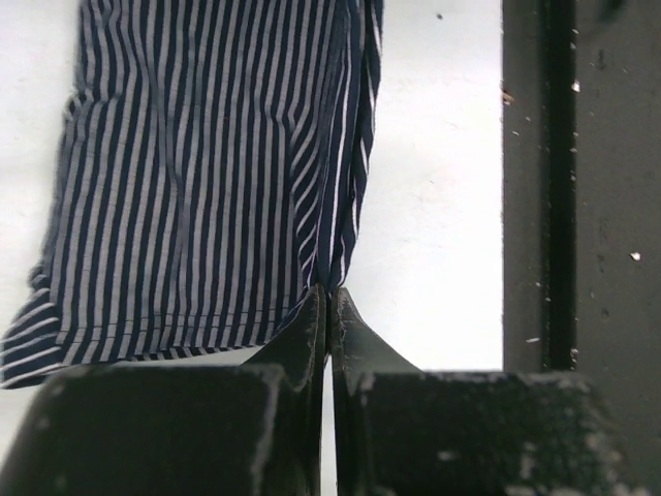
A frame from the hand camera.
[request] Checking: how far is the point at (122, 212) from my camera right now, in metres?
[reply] 0.192
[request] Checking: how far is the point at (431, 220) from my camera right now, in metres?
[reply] 0.205
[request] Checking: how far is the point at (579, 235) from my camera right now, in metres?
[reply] 0.203
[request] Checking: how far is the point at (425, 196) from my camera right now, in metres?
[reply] 0.205
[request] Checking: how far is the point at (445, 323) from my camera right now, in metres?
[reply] 0.206
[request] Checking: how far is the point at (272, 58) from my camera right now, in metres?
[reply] 0.195
